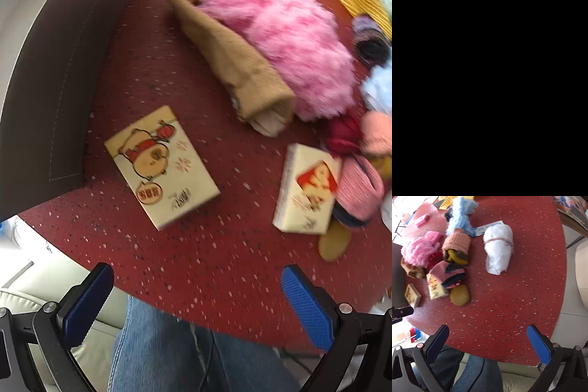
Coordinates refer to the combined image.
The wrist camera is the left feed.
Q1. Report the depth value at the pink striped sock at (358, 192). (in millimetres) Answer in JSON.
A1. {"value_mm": 144}

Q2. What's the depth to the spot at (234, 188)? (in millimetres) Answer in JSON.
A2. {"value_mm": 198}

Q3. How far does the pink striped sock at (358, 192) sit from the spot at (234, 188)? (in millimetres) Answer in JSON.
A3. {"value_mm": 126}

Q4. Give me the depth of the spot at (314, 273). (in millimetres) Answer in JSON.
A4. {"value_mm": 230}

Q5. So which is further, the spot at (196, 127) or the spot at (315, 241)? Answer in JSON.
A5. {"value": "spot at (315, 241)"}

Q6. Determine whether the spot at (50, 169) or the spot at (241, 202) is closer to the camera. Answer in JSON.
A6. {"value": "spot at (50, 169)"}

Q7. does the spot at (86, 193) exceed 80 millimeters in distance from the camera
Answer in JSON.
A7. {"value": true}

